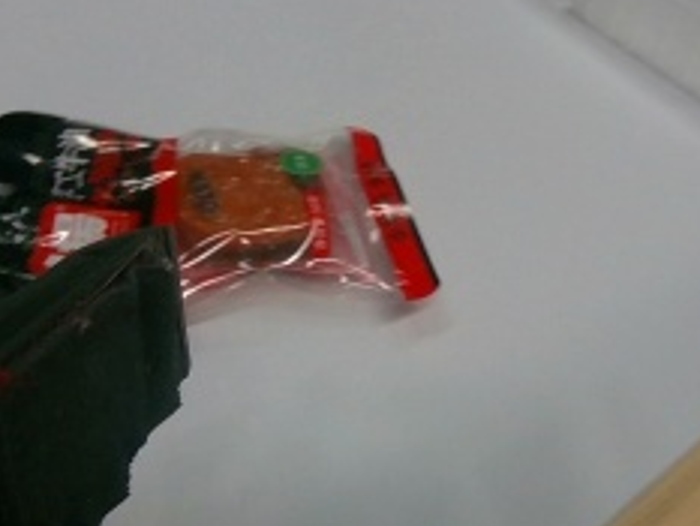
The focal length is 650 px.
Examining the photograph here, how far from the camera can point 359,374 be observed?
228 millimetres

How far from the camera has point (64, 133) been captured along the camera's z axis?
27.4 cm

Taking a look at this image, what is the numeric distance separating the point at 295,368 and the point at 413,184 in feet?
0.390

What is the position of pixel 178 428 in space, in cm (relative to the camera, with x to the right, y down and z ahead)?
(-5.1, 5.0, 20.8)

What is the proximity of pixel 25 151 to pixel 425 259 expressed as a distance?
15.7 centimetres

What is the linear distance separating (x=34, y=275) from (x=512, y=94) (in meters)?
0.281

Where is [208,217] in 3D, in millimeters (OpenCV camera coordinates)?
(-50, -17, 245)

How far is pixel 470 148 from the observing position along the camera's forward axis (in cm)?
33.7

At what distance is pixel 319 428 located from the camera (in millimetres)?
213

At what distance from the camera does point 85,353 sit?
0.070m

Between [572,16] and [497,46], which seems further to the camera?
[572,16]

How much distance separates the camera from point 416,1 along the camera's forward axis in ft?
1.533

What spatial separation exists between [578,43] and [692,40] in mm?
81

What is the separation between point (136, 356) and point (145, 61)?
31.2 cm

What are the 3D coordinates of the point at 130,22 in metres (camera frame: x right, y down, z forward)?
(-0.124, -0.138, 0.384)

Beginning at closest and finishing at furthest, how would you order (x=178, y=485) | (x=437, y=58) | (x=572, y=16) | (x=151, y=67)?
1. (x=178, y=485)
2. (x=151, y=67)
3. (x=437, y=58)
4. (x=572, y=16)

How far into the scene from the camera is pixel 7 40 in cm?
35.2

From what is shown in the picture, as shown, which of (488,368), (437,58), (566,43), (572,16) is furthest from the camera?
(572,16)

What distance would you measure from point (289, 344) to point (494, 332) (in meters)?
0.077

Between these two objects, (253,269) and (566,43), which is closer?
(253,269)

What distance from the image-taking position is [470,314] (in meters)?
0.254

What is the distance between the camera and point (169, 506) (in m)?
0.191

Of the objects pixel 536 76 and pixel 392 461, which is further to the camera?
pixel 536 76
